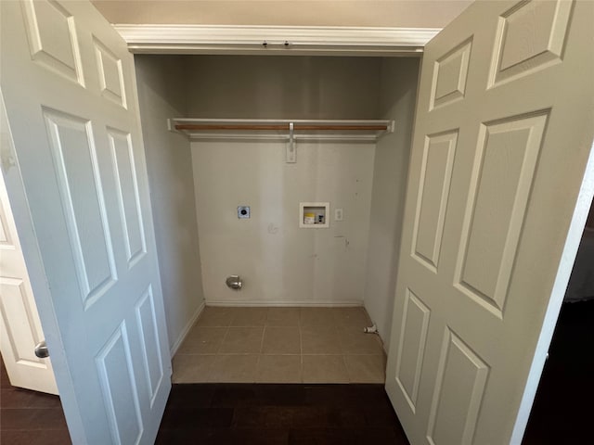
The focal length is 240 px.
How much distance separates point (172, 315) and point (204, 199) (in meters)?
1.05

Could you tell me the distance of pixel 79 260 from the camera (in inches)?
29.5

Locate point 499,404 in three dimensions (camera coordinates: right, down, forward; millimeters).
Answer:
(619, 557, 719)

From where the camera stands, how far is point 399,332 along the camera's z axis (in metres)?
1.37

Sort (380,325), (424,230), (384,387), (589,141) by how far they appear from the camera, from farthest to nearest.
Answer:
1. (380,325)
2. (384,387)
3. (424,230)
4. (589,141)

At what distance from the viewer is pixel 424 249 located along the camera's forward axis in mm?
1114

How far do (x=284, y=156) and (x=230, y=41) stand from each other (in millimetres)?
1126

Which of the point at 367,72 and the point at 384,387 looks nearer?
the point at 384,387

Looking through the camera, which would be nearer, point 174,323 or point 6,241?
point 6,241

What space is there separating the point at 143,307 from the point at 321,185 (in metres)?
1.66

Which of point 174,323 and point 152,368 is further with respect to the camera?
point 174,323

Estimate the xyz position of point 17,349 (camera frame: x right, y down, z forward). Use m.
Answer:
(-1.74, 0.79, 1.46)

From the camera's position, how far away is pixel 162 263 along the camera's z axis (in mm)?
1700

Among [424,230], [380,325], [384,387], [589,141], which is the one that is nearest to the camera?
[589,141]

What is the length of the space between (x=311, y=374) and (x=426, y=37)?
6.96ft

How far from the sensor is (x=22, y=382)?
1.52m

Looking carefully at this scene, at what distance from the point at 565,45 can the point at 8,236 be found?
7.52 feet

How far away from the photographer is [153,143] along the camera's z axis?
5.11 feet

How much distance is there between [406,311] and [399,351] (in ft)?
0.94

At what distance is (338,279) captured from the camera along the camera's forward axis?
97.7 inches

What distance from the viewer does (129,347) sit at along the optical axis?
1049 millimetres

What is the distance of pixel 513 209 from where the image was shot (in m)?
0.68

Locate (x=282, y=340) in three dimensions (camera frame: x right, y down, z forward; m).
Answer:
(-0.12, 1.02, 2.04)
